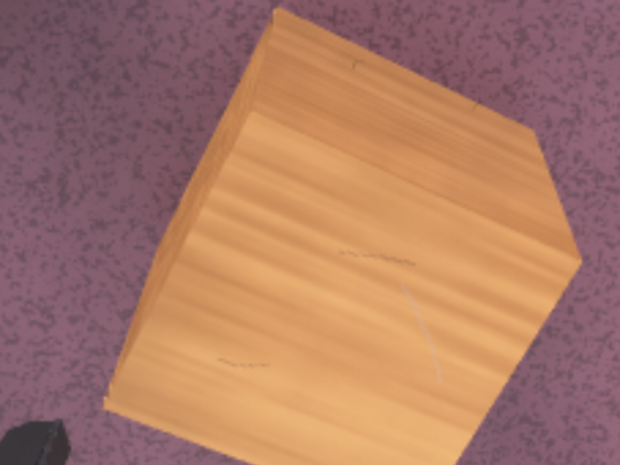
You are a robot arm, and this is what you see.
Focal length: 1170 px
If you measured straight from the surface at (137, 356) to the block at (345, 274) with a ruler, what would you get, in inches? No need to be exact. Number only.
1
what depth is the surface at (574, 94) at
(Unit: inches) No need to be exact. Number only.
7
I'd like to know the distance between the surface at (533, 299) and the surface at (574, 94). (Unit: inches) No need to be exact. Number only.
2
Depth ordering question: the block at (345, 274) in front of the surface at (465, 56) relative to the camera? Answer yes or no.
yes
Does the surface at (137, 356) or the surface at (61, 329) sit farther from the camera?
surface at (61, 329)
